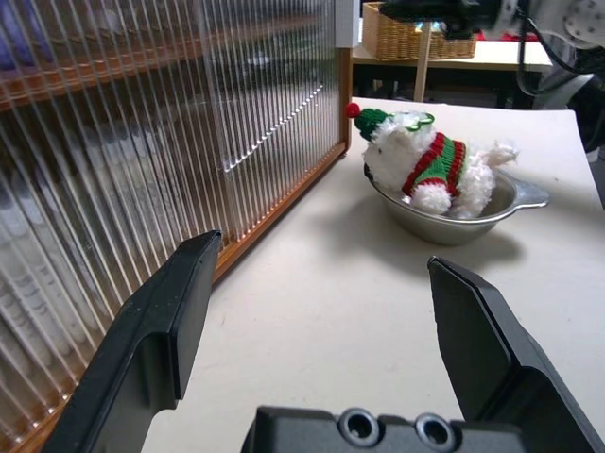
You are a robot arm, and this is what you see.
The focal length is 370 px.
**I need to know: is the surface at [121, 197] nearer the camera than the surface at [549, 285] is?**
yes

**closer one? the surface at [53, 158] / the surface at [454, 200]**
the surface at [53, 158]

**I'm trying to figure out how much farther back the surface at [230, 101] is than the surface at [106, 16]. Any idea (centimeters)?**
8.3 centimeters

